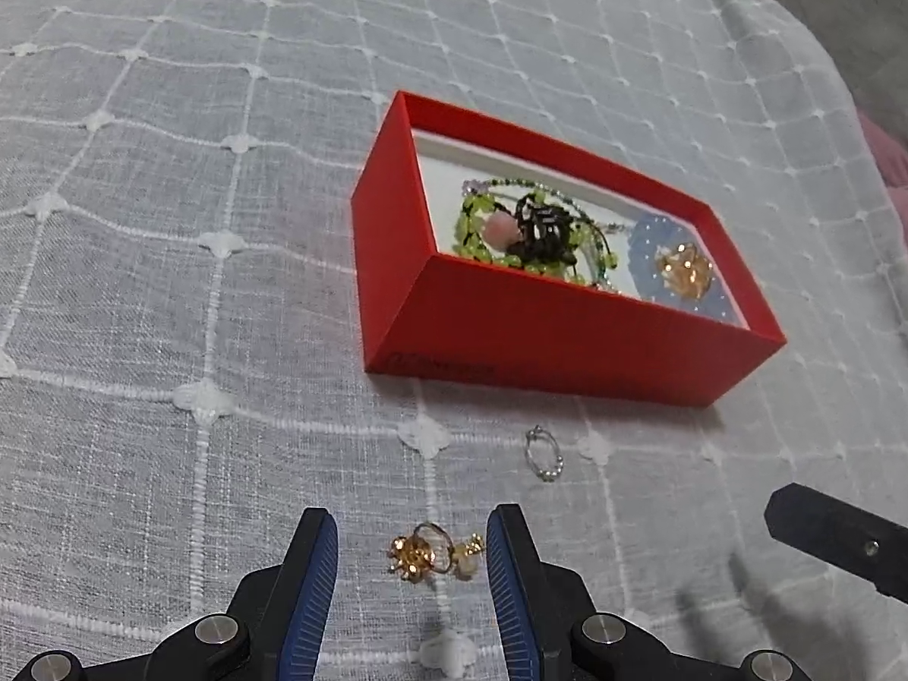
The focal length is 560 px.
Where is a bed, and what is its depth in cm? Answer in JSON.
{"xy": [77, 314], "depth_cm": 15.7}
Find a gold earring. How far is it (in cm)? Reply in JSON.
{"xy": [434, 553], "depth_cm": 16.1}
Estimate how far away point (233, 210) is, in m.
0.208
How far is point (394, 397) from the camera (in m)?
0.186
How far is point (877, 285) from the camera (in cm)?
44.5
